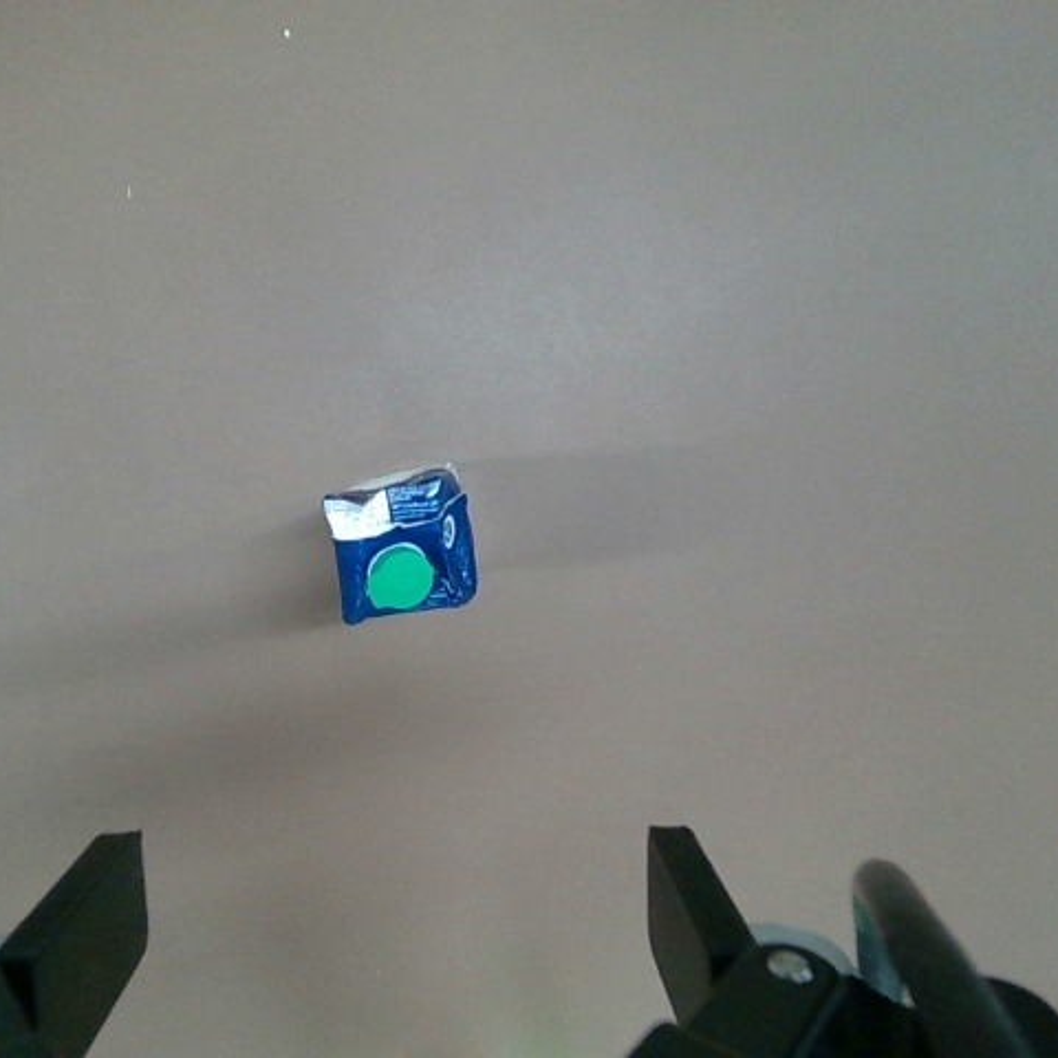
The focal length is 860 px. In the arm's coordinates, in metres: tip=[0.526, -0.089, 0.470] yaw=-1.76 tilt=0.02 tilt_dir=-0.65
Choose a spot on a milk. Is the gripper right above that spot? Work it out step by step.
Milk: pixel (402, 556)
Where the gripper would land: (420, 599)
Gap right in the image ≈ -0.009 m
Gap up in the image ≈ 0.022 m
Image right, in the arm's axes = (cos(yaw), sin(yaw)) = (cos(-1.76), sin(-1.76)) = (-0.188, -0.982)
Image up, in the arm's axes = (-sin(yaw), cos(yaw)) = (0.982, -0.188)
Move = gap right × image right + gap up × image up = -0.009 × (-0.188, -0.982) + 0.022 × (0.982, -0.188) = (0.023, 0.005) m
New position = tip + move = (0.526, -0.089) + (0.023, 0.005) = (0.549, -0.084) m
Length of the move = √(0.023² + 0.005²) = 0.024 m
Lined up (within 0.02 m)? 0.024 ≥ 0.02, so no
